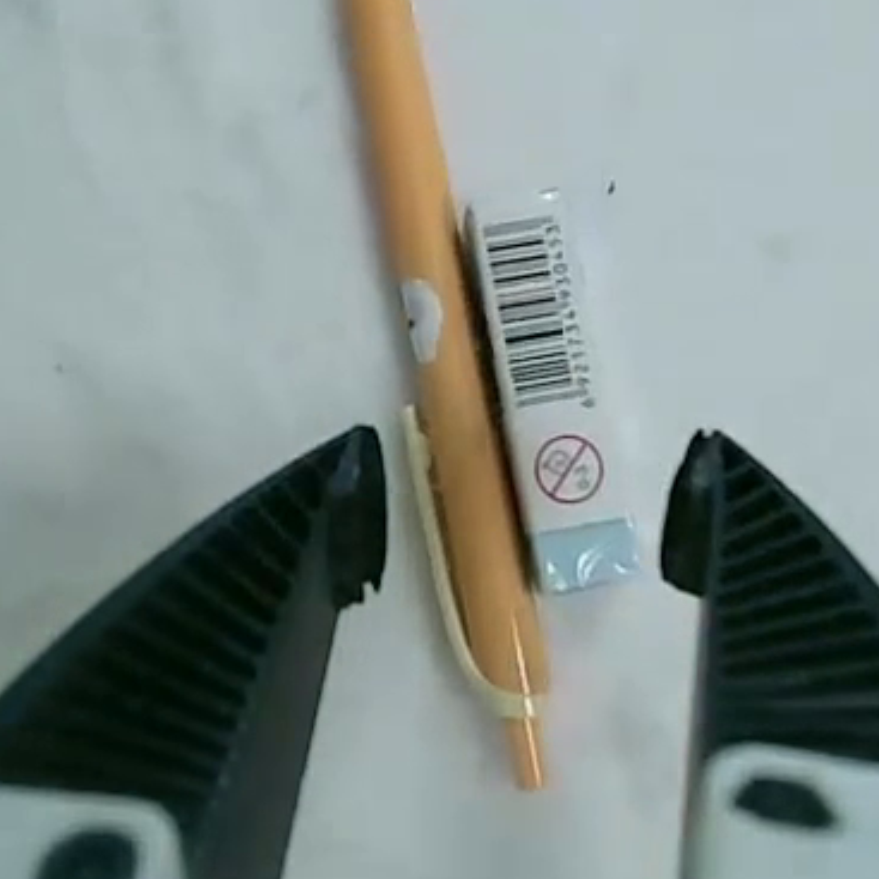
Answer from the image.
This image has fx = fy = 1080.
Need the small white eraser seen at 578,518's length. Use cm.
6.2 centimetres
How broad is the small white eraser seen at 578,518? Use cm.
1.6 centimetres
Could you estimate how far the small white eraser seen at 578,518 is from the camera? Use cm.
16.4 centimetres
What's the z-distance of the orange pencil from the camera? Use cm.
16.8 centimetres
